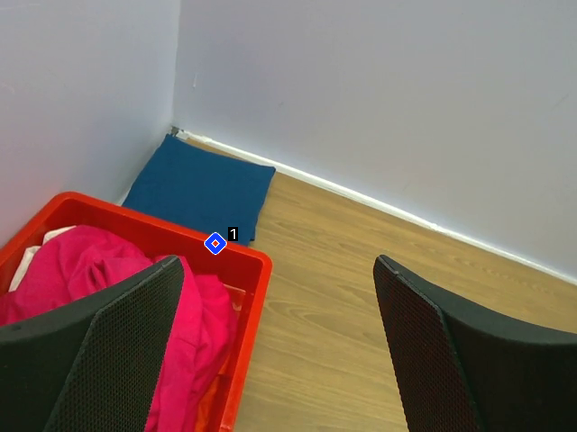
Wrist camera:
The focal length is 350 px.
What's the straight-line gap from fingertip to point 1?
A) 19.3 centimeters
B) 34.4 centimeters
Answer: B
